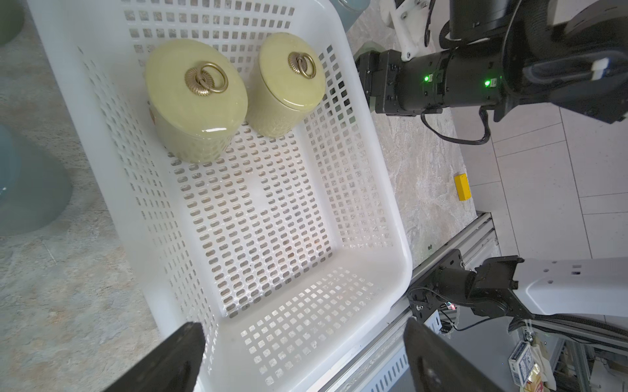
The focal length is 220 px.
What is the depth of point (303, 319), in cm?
24.3
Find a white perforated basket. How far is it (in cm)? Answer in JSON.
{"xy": [262, 238], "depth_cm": 29.5}
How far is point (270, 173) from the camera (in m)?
0.304
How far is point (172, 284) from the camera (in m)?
0.168
